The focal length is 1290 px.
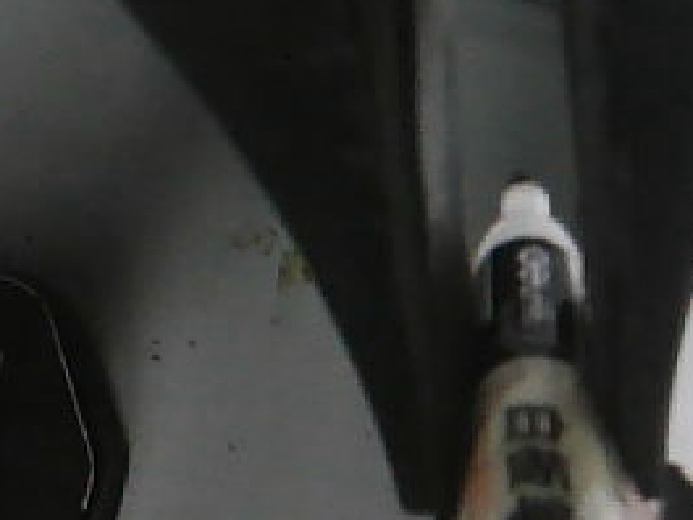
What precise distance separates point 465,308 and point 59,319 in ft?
3.260

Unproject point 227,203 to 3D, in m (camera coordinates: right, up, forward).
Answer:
(-0.106, 0.051, 1.197)

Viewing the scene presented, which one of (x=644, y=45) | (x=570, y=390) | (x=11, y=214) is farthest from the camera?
(x=11, y=214)

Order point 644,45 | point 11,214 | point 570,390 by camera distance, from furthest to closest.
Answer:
point 11,214 → point 570,390 → point 644,45

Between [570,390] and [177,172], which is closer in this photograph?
[570,390]

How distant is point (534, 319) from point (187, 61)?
0.176 ft

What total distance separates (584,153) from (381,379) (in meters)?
0.034

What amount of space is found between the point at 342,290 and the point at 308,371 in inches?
40.83

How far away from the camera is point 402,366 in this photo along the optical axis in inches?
5.33

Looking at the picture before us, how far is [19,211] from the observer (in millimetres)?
1174

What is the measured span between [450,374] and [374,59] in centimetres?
3.9

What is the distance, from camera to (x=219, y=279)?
117.7 cm

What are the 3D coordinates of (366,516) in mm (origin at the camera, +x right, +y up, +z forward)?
(17, -223, 1136)

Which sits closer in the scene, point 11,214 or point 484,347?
point 484,347

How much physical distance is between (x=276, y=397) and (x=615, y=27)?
3.473ft

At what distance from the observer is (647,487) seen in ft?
0.468

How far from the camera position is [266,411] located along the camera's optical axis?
3.774ft

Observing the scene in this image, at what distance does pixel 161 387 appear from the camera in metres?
1.146

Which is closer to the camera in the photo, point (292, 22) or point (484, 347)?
point (292, 22)

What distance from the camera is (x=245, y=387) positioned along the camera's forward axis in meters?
1.154

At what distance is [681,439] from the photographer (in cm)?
45.9

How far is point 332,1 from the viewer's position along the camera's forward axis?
0.110 m

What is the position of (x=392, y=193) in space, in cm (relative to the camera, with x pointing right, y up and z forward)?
(0.4, 0.6, 12.3)
